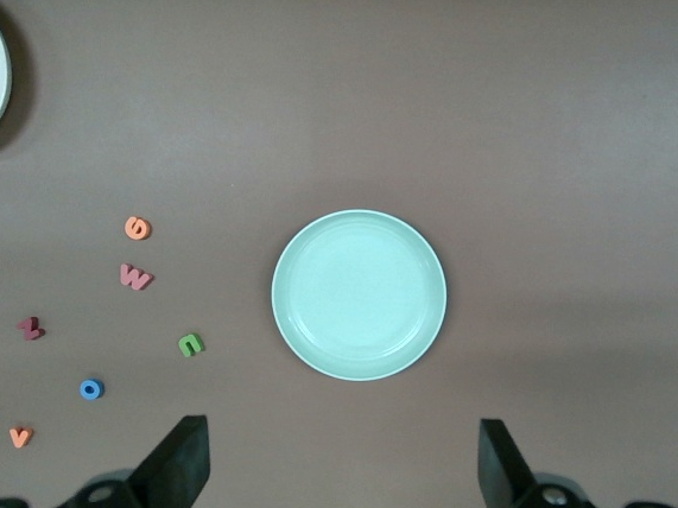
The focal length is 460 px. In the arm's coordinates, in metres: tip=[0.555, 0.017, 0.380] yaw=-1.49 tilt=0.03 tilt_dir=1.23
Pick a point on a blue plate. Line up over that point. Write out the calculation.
Blue plate: pixel (357, 283)
Spot straight below the gripper: (374, 279)
Error right in the image ≈ -0.020 m
Error up in the image ≈ -0.003 m
Image right, in the arm's axes = (cos(yaw), sin(yaw)) = (cos(-1.49), sin(-1.49)) = (0.081, -0.997)
Image up, in the arm's axes = (-sin(yaw), cos(yaw)) = (0.997, 0.081)
Move = error right × image right + error up × image up = -0.020 × (0.081, -0.997) + (-0.003) × (0.997, 0.081) = (-0.005, 0.020) m
Target = tip + move = (0.555, 0.017) + (-0.005, 0.020) = (0.550, 0.037) m
Distance to move = √((-0.005)² + 0.020²) = 0.021 m
Already lined up (within 0.02 m)? 0.021 ≥ 0.02, so no
